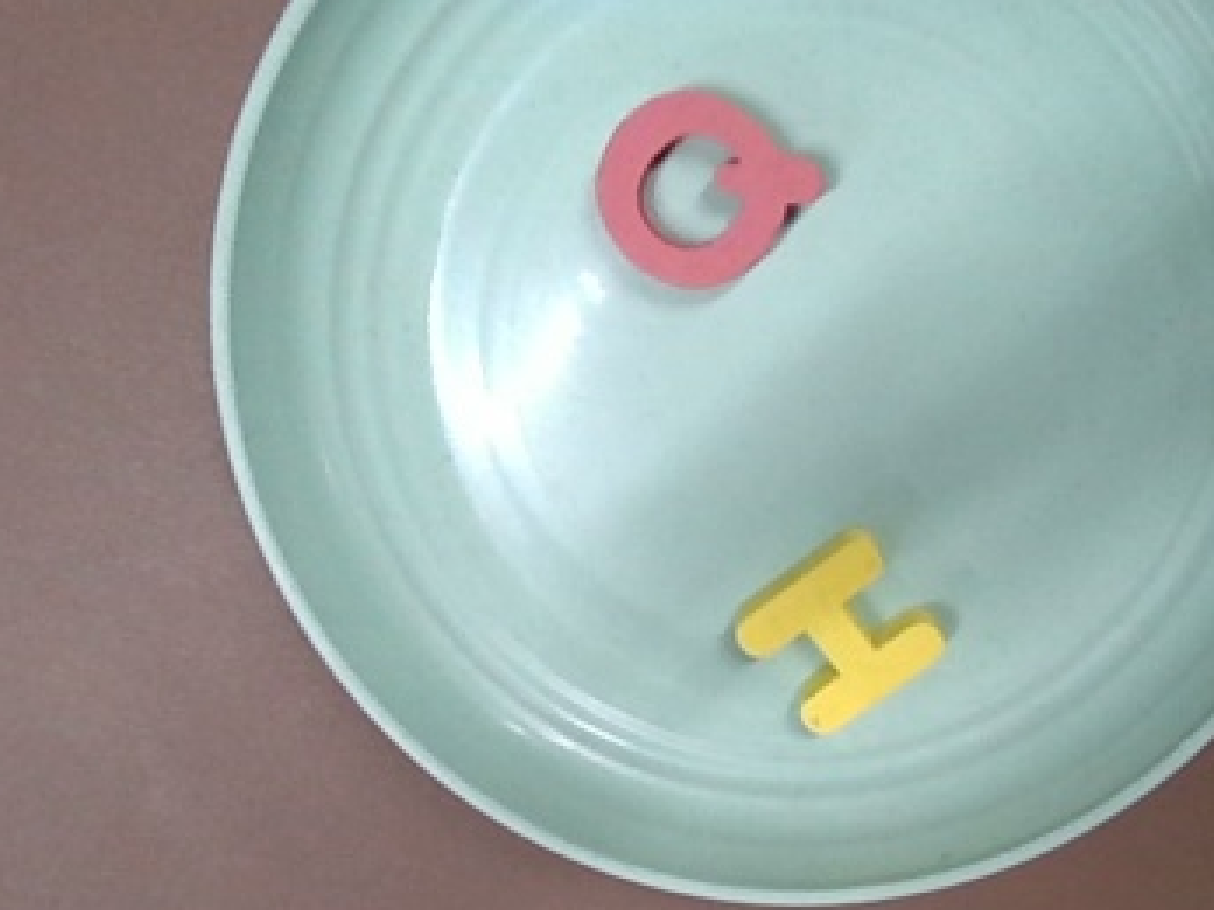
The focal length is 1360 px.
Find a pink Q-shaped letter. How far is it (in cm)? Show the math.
Location: (767, 176)
Endpoints: (621, 123), (768, 252)
Span in pixels = √((768 − 621)² + (252 − 123)²) = 196 px
Physical span ≈ 3.3 cm
Distance from the camera = focal length × physical span ÷ span in pixels = 1360 × 3.3 ÷ 196 = 22.9 cm
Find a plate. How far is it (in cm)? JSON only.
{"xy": [1047, 369], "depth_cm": 25.0}
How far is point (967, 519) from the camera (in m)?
0.258
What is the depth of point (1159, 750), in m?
0.253
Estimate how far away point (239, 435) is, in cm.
23.0
